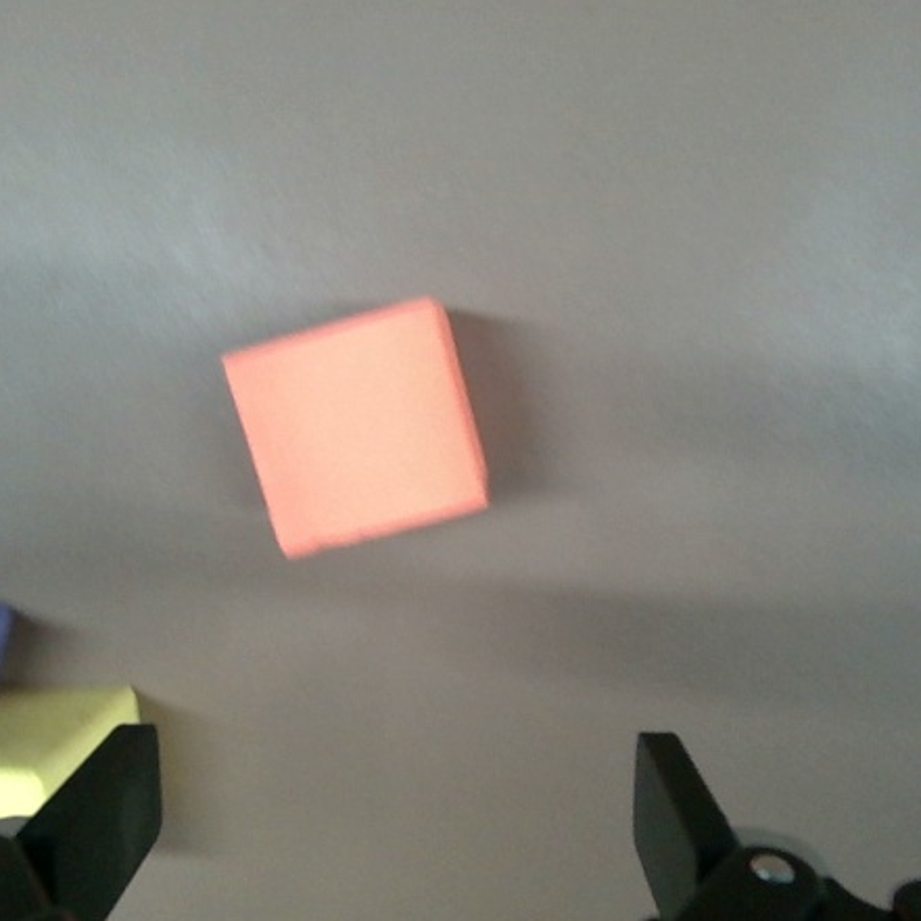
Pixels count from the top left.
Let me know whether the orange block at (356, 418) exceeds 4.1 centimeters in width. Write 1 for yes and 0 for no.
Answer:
1
